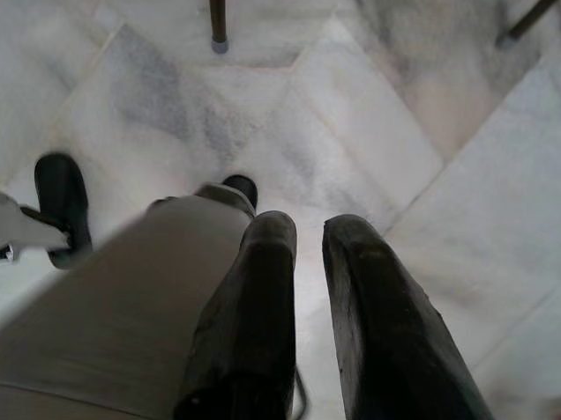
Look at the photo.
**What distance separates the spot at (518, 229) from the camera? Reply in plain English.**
That's 65.8 cm.

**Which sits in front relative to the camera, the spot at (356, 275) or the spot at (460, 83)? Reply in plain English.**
Should be the spot at (356, 275).

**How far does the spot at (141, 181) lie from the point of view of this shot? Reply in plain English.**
Roughly 60.7 cm.

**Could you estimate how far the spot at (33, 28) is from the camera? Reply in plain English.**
Estimated at 55.3 cm.

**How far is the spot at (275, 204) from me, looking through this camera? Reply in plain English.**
Roughly 62.6 cm from the viewpoint.

